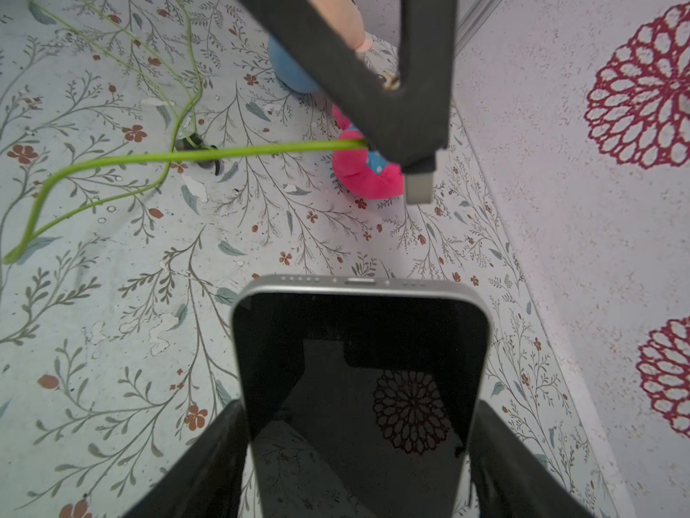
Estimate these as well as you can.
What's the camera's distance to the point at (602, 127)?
~44.8cm.

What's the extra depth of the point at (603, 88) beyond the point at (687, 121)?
~7.7cm.

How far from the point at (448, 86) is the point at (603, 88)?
~59.4cm.

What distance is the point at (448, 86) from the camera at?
~6.4cm.

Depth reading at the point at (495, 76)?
~60.8cm.

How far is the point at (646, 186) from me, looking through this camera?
~40.5cm.

